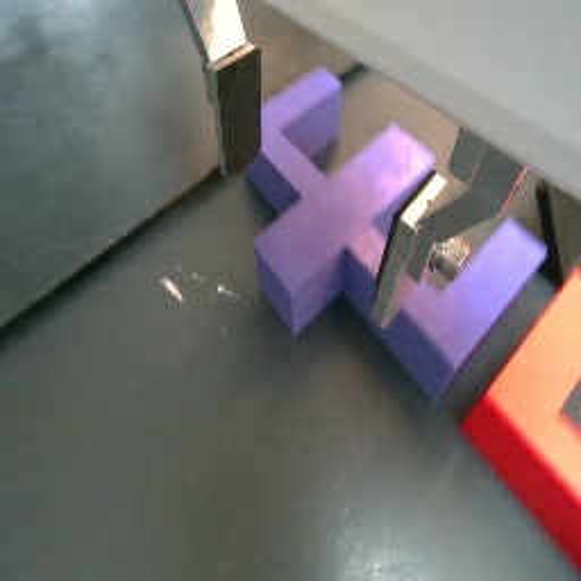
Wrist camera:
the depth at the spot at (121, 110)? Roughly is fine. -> 20 cm.
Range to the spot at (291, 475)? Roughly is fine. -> 15 cm.
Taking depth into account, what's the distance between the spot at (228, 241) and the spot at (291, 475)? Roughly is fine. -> 11 cm.
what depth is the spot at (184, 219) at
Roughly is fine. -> 22 cm.
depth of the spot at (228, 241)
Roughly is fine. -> 21 cm.
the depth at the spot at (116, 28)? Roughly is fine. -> 20 cm.
